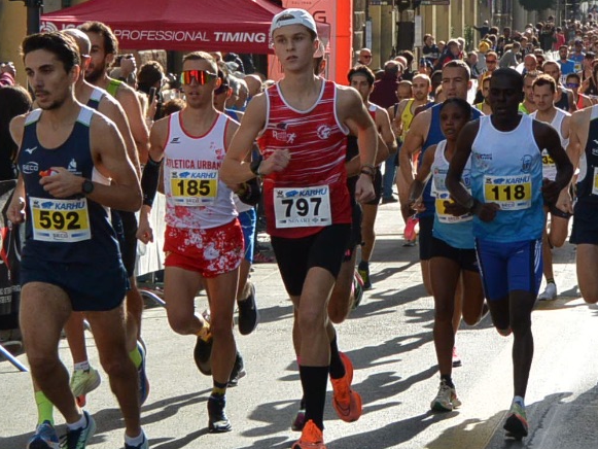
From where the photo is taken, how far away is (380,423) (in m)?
8.54

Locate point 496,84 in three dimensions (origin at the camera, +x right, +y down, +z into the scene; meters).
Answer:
(0.95, -0.67, 8.39)

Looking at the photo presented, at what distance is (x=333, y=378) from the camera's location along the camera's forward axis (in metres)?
8.21

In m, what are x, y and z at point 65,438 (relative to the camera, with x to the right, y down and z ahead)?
(-0.97, 0.89, 7.46)

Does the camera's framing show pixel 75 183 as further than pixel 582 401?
No

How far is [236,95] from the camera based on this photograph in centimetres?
1388

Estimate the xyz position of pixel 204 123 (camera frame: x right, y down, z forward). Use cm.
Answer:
(-48, -52, 898)

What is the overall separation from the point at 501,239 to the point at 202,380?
2.33 m

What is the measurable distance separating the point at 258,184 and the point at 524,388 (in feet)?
5.08

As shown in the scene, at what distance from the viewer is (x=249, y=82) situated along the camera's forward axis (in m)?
14.8

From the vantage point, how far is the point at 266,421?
8635 millimetres

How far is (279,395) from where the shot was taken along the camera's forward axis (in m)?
9.34

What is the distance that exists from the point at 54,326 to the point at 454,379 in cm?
334

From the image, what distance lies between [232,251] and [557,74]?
467 inches

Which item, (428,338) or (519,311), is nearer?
(519,311)

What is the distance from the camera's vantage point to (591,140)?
10054mm

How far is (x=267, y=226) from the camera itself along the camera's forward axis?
7.59m

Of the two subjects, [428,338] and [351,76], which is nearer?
[428,338]

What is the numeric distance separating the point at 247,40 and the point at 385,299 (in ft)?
15.3

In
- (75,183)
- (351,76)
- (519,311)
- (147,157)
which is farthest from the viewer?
(351,76)

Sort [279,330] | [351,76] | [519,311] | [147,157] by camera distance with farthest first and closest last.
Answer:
[351,76] → [279,330] → [147,157] → [519,311]

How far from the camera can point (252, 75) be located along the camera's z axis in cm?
1527

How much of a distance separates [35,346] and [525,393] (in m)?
2.54
